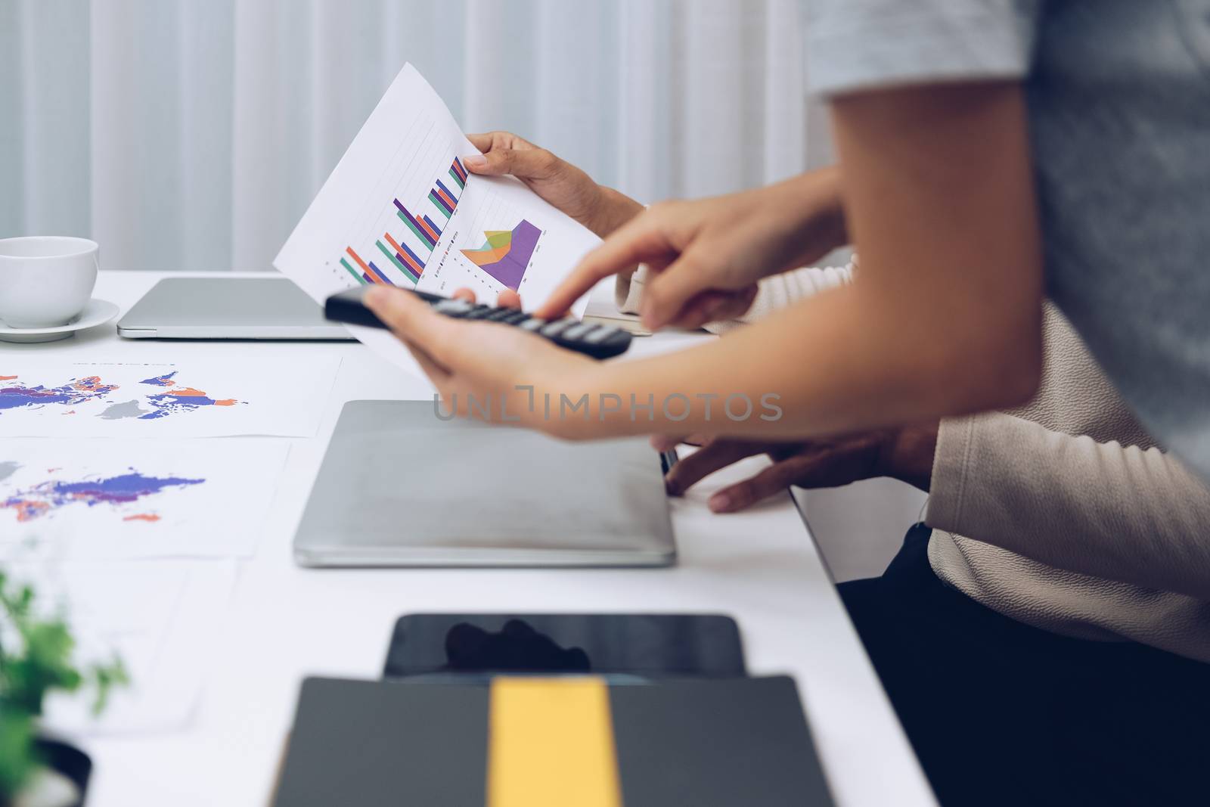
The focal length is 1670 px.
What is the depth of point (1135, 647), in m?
1.113
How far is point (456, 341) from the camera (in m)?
0.933
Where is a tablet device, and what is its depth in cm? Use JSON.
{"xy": [568, 643], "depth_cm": 85.5}
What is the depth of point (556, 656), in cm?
84.6
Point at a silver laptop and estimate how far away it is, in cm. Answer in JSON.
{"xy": [479, 495], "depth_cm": 98.4}
